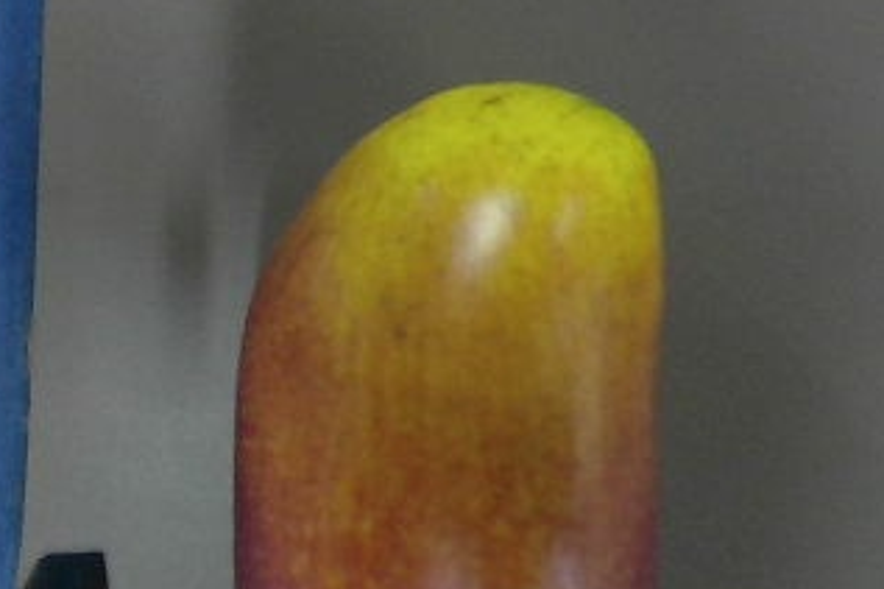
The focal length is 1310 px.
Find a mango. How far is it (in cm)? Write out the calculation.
Position in the image: (447, 459)
Opposite edges: (235, 460), (656, 460)
Apparent size = 656 - 235 = 421 px
Real size ≈ 5.4 cm
Distance from the camera = focal length · real size / apparent size = 1310 · 5.4 / 421 = 16.8 cm
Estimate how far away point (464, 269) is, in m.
0.16
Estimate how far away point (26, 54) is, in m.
0.21
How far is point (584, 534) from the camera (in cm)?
15.7
